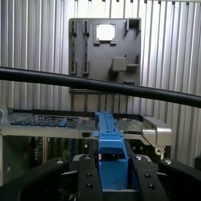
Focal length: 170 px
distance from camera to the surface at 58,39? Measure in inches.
around 18.7 inches
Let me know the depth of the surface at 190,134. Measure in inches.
around 19.7 inches
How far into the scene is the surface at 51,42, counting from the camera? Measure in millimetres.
around 477 millimetres
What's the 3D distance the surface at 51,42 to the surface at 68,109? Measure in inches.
around 7.9 inches
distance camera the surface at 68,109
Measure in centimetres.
around 48.9 centimetres
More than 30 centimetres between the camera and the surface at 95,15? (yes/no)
yes
